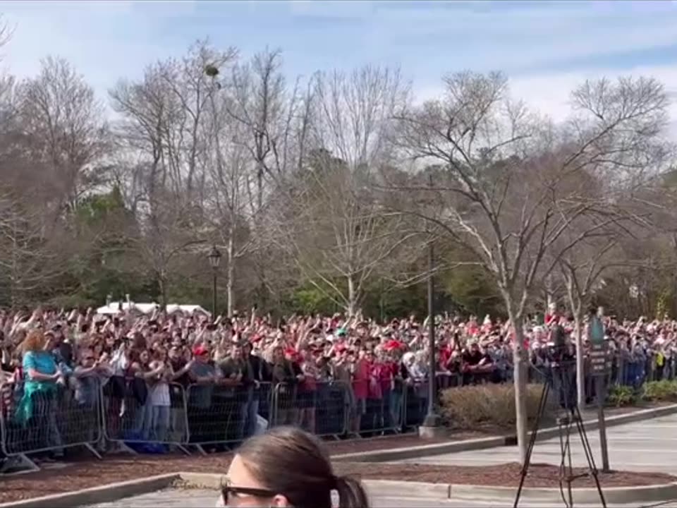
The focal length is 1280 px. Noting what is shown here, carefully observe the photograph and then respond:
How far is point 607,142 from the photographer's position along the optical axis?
1871cm

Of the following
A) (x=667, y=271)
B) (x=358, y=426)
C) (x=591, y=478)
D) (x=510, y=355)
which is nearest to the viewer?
(x=591, y=478)

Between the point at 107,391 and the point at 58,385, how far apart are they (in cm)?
115

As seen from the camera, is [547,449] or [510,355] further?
[510,355]

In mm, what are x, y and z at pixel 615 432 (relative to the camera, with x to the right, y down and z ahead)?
(5381, 3467, 24659)

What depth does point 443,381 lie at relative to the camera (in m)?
24.8

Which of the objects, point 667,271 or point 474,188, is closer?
point 474,188

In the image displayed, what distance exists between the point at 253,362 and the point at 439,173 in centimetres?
413

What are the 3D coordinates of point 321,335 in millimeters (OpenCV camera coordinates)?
(-334, 1643, 25760)

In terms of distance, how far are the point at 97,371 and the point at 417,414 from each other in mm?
8188

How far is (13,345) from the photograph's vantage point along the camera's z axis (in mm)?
17393

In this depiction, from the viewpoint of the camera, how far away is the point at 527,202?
739 inches

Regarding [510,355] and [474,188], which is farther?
[510,355]

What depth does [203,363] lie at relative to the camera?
61.3 ft

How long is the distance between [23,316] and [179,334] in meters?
4.33

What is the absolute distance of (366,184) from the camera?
118ft

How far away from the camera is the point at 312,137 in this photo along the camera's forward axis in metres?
53.5

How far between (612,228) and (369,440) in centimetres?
557

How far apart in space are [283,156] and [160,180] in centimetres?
554

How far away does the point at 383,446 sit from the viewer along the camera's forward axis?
20.2 meters

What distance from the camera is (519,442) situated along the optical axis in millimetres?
15994

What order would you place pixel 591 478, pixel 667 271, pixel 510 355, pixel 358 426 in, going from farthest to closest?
pixel 667 271
pixel 510 355
pixel 358 426
pixel 591 478

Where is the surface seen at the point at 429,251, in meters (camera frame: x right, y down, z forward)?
(1.49, -0.04, 20.87)
